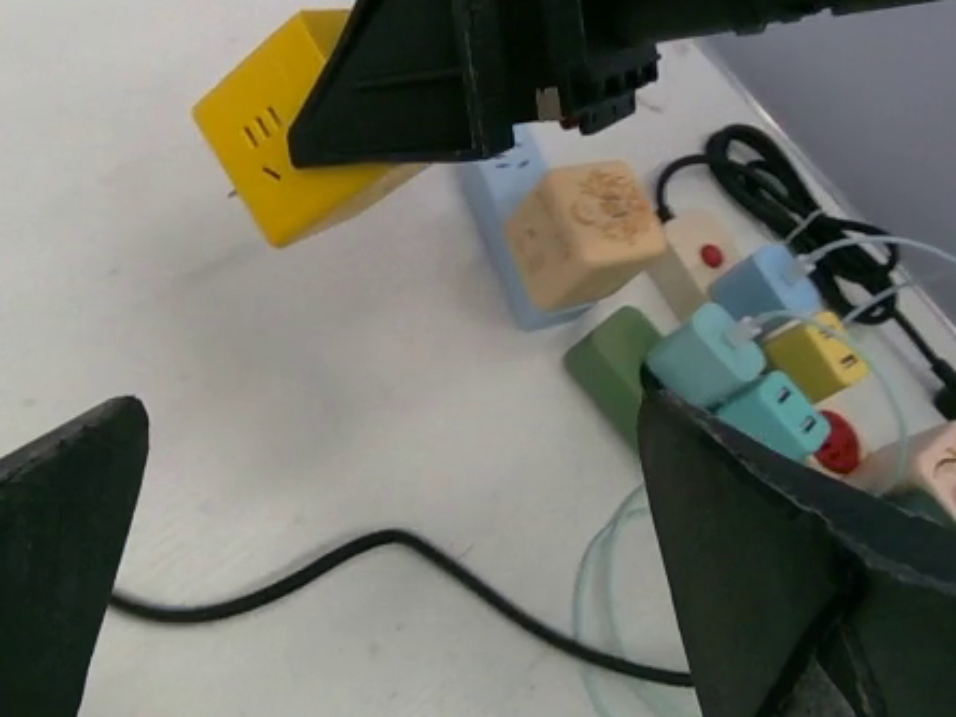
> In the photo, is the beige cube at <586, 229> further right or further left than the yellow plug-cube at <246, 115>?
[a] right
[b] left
a
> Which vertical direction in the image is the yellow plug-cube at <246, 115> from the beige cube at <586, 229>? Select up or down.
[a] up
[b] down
a
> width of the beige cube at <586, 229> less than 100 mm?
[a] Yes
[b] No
a
